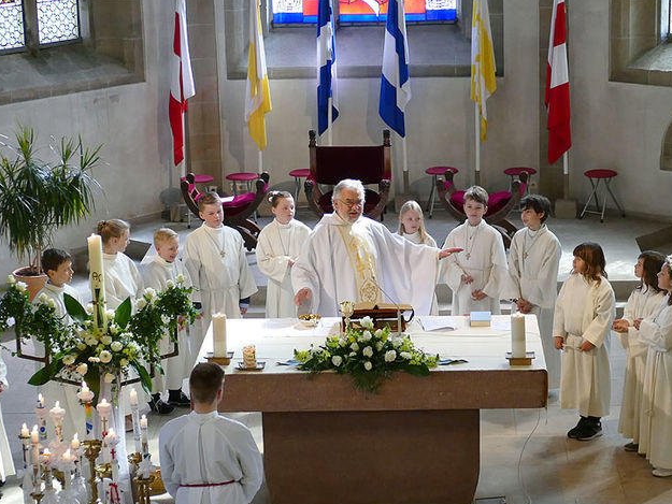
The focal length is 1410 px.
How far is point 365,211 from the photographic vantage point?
13929 millimetres

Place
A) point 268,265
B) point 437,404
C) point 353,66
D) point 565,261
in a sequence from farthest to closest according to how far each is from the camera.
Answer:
point 353,66
point 565,261
point 268,265
point 437,404

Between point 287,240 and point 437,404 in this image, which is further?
point 287,240

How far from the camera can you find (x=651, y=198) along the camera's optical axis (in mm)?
15380

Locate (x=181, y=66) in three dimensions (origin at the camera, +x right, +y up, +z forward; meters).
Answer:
(-1.66, 1.99, 15.32)

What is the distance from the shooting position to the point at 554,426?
33.1ft

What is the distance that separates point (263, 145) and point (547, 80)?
10.5 ft

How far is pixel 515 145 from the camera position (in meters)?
16.0

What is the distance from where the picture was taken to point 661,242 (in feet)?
48.8

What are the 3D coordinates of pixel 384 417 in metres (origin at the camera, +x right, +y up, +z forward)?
(0.30, -1.02, 8.65)

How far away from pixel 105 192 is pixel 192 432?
871 centimetres

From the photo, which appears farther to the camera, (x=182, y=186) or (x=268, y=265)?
(x=182, y=186)

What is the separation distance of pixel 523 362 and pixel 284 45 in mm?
8887

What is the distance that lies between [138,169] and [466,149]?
3.70 m

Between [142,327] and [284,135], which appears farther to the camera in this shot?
[284,135]

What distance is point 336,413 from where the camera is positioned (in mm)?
8660

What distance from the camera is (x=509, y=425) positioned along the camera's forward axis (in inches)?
401

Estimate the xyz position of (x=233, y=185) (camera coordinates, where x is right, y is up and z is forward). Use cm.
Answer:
(-116, 75, 1612)

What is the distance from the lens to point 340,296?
32.3ft

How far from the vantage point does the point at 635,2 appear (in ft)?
49.8

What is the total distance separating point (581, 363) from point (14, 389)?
15.1ft

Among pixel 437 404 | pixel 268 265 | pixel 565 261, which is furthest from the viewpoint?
pixel 565 261

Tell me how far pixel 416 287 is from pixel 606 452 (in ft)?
5.79
